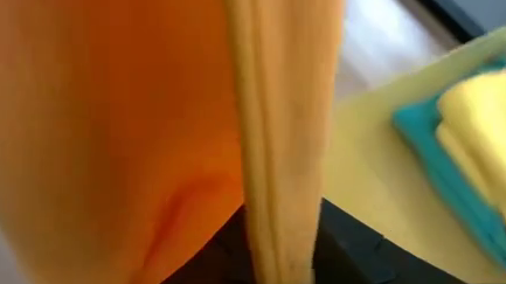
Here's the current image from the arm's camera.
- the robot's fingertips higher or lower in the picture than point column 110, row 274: higher
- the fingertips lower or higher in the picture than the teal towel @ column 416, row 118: lower
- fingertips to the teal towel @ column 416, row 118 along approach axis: 8.5 in
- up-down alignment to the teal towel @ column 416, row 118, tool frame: down: 1.5 in
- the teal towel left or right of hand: right
